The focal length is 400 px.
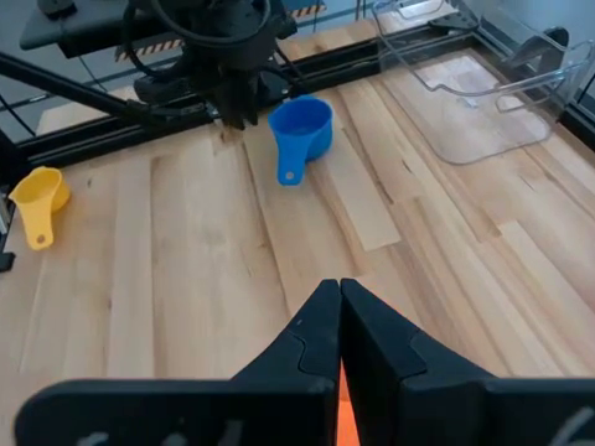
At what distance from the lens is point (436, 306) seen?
1.230 ft

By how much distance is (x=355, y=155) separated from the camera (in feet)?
1.708

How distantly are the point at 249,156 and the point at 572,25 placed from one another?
2403 mm

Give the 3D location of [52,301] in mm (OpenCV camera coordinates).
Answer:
(-274, 88, 453)

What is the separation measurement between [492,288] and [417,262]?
7.4 cm

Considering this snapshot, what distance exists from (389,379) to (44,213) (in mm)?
560

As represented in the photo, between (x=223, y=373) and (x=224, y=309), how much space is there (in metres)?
0.066

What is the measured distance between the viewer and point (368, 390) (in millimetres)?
76

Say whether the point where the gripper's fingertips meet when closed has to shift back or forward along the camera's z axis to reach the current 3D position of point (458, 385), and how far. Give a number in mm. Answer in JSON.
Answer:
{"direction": "back", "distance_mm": 66}

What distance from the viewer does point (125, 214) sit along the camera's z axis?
52.2 centimetres

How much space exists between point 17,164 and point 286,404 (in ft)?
2.297

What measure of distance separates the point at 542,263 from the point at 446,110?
24.7 centimetres

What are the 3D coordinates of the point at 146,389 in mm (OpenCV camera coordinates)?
(-13, 14, 35)

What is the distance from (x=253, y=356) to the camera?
37.5 cm

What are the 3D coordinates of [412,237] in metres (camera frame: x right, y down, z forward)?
(0.123, 0.015, 0.429)

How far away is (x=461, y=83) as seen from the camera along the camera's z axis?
57.8cm

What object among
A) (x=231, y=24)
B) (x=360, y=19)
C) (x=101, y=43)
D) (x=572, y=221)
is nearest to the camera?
(x=231, y=24)

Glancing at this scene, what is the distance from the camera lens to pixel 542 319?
0.351 m

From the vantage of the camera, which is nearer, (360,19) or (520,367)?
(520,367)

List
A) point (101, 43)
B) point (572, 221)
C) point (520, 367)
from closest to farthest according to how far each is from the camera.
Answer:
point (520, 367) → point (572, 221) → point (101, 43)

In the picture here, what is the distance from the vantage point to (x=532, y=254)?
1.285 feet

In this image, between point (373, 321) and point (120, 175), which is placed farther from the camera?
point (120, 175)

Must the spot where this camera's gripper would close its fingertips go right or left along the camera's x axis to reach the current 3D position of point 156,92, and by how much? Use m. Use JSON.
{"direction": "left", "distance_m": 0.144}

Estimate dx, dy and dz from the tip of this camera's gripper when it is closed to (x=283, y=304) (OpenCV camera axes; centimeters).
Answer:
(-2.7, 6.2, 29.5)

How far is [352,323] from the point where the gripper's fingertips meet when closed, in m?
0.024

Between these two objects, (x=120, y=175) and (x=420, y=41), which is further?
(x=420, y=41)

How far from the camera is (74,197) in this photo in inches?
22.06
